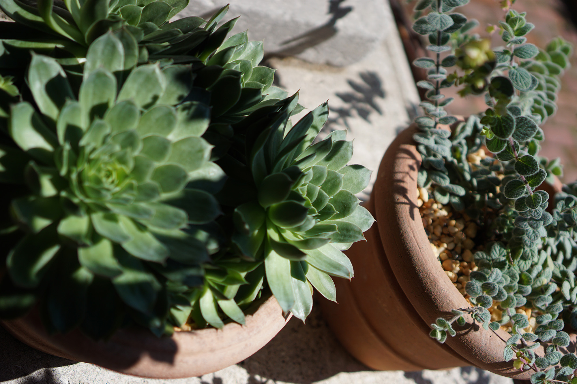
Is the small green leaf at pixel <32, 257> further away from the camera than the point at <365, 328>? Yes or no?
no
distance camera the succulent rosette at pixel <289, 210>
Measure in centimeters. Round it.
29
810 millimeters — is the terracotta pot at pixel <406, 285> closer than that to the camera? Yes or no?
yes
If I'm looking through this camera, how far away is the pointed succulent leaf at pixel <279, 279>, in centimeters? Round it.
30
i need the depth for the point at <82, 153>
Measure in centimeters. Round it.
26
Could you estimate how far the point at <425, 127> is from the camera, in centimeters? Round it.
42
